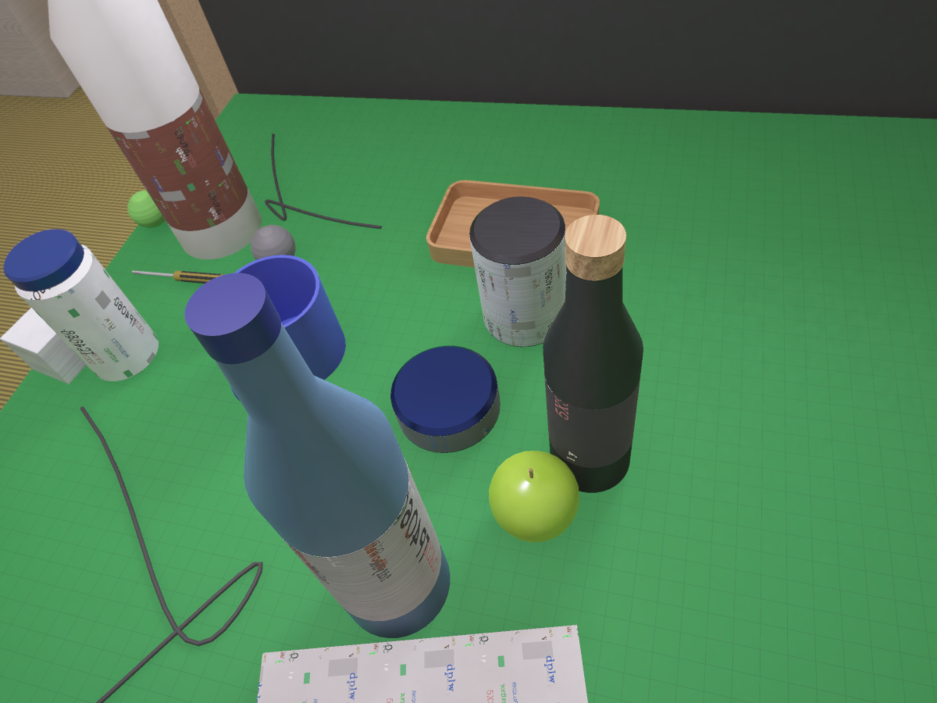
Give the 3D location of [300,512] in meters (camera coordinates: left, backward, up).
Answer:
(0.076, -0.316, -0.073)

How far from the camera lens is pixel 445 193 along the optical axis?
73.6 cm

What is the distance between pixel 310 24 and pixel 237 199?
27.3 centimetres

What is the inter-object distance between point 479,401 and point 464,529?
9.5 centimetres

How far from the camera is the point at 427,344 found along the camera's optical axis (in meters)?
0.616

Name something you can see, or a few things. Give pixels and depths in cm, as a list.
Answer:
- jar (81, 304): 55.7 cm
- ball (144, 210): 73.3 cm

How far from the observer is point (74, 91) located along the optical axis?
2186mm

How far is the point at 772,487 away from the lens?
19.60 inches

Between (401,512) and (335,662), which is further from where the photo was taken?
(335,662)

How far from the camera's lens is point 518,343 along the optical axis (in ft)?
1.944

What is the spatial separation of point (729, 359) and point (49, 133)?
2.176 metres

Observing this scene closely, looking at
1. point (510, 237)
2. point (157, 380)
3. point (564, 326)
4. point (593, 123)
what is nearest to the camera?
point (564, 326)

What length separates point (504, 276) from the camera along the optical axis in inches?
20.81

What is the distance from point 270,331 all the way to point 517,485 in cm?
25.0

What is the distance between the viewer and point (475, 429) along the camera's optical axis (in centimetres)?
52.9

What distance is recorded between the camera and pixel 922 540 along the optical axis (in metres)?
0.463

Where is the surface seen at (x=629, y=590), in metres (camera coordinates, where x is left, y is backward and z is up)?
(-0.108, -0.467, -0.161)

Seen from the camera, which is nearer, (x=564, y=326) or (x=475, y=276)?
(x=564, y=326)
